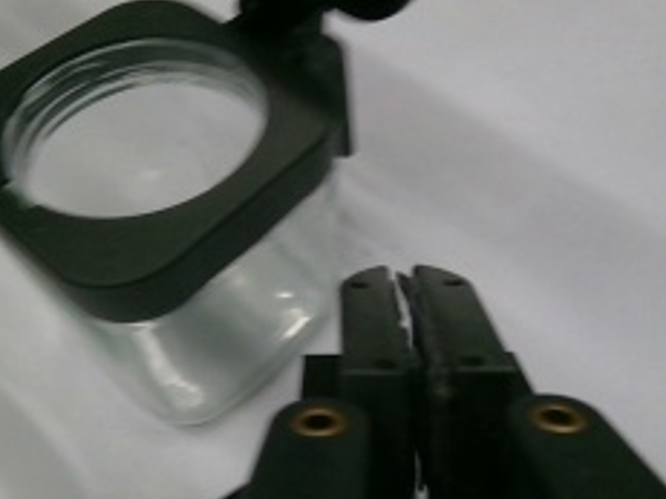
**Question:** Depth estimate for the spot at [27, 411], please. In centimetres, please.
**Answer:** 18.4

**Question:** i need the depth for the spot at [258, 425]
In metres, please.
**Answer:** 0.181

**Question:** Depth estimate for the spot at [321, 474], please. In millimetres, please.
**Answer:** 60

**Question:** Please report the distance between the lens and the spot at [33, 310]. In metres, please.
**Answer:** 0.204

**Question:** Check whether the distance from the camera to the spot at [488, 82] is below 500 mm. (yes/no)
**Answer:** yes

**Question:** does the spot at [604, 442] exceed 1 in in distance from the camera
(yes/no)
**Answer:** yes

